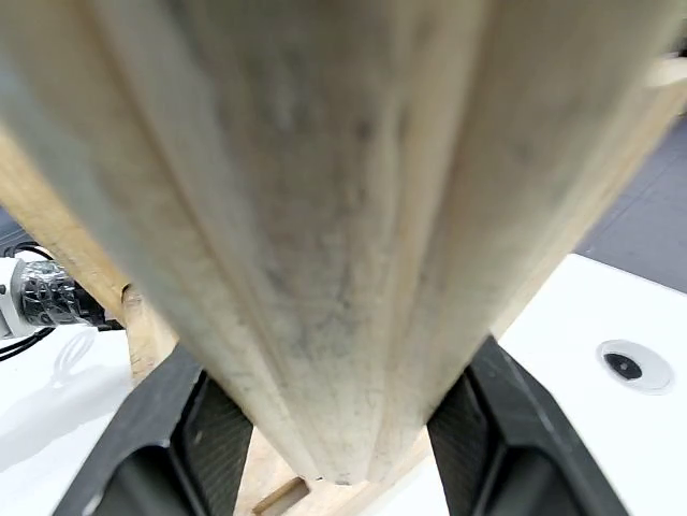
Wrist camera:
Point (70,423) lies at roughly 289 mm from the camera.
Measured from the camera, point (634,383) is 275 mm away.
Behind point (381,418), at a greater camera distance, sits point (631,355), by 224 mm.
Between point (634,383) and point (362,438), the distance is 317 mm.
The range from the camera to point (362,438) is 78 mm.
